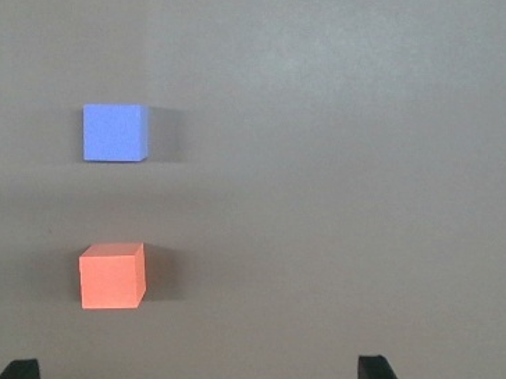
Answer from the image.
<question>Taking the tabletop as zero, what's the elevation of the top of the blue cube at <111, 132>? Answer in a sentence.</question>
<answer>Measured up from the tabletop, the highest point of the blue cube at <111, 132> is at 2.5 inches.</answer>
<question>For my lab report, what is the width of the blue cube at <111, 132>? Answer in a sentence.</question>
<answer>From the image, the width of the blue cube at <111, 132> is estimated at 2.6 inches.</answer>
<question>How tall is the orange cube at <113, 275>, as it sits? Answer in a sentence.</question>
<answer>In this pose, the height of the orange cube at <113, 275> is 2.4 inches.</answer>
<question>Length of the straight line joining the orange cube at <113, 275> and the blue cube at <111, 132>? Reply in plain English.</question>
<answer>Straight-line distance, the orange cube at <113, 275> to the blue cube at <111, 132>: 6.2 inches.</answer>
